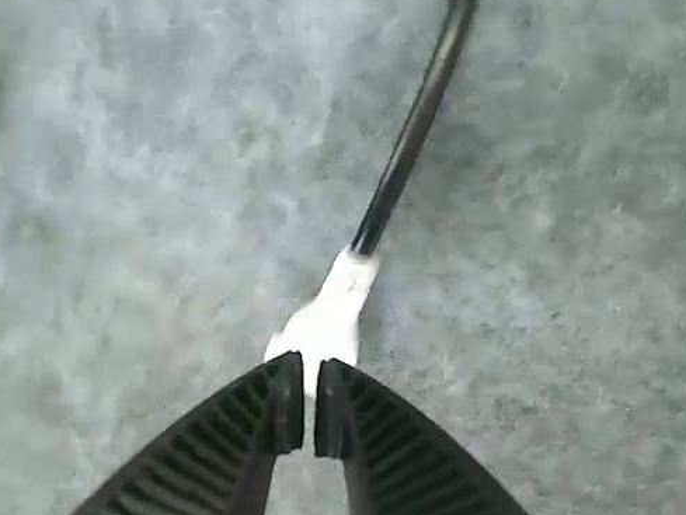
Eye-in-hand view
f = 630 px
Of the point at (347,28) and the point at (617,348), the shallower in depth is the point at (347,28).
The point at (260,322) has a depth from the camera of 17 cm.
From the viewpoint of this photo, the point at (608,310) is 16 cm away.
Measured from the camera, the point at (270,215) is 15 cm away.
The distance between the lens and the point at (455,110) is 14 cm.
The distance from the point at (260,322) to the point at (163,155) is 5 cm.
